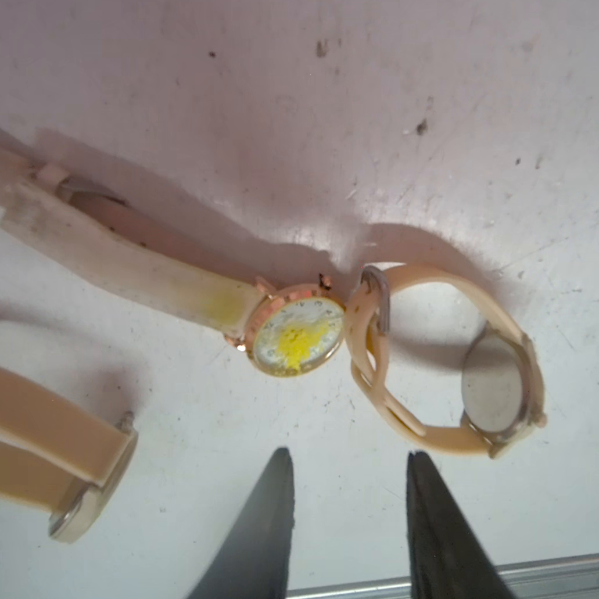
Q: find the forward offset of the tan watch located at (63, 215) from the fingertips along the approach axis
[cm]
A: About 1.9 centimeters, forward only.
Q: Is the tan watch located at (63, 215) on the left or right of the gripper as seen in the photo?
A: Left, no doubt.
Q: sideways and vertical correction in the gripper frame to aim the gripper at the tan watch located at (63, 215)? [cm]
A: Move 6.3 centimeters to the left and 5.6 centimeters up.
